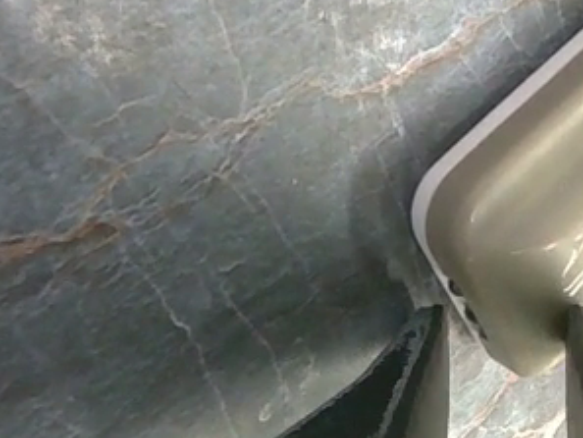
Between the spot at pixel column 442, row 146 and the spot at pixel column 28, row 65, the one more in the foreground is the spot at pixel column 28, row 65.
The spot at pixel column 28, row 65 lies at a distance from the spot at pixel column 275, row 205 of about 3.8 cm.
Between the spot at pixel column 142, row 437 and the spot at pixel column 507, row 207, the distance is 6.3 cm.
